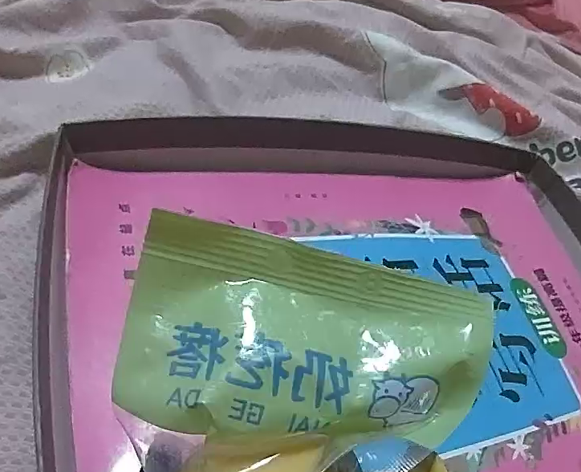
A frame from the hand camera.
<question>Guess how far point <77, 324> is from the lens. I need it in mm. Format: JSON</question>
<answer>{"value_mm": 169}</answer>
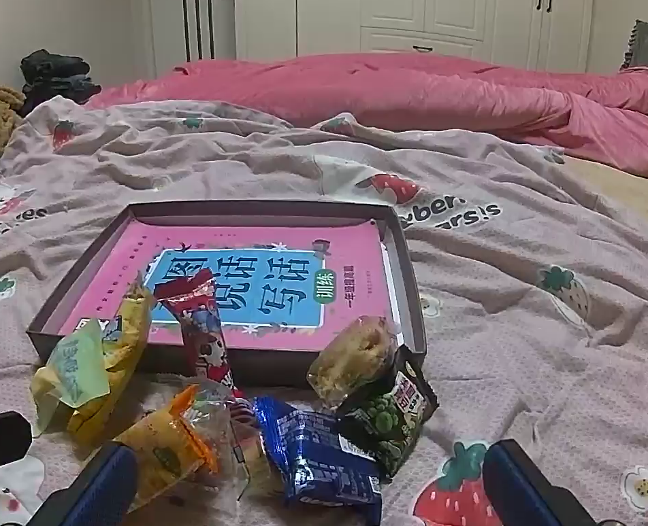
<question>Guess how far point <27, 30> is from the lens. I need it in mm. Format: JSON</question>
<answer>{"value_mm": 1647}</answer>
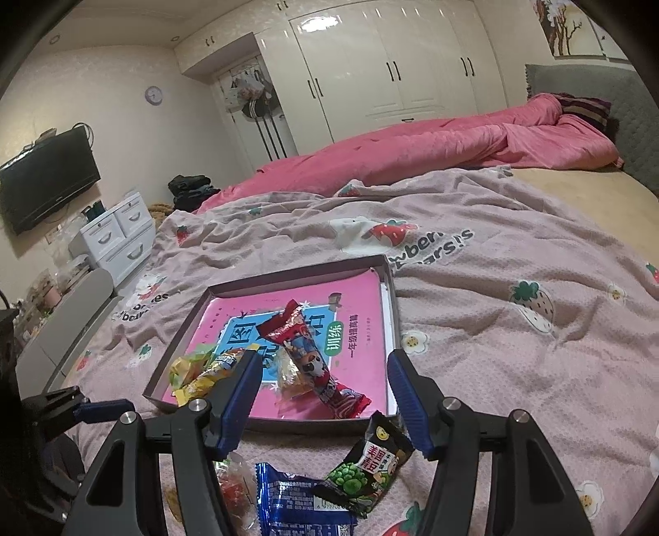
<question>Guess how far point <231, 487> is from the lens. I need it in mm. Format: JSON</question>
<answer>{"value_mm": 142}</answer>
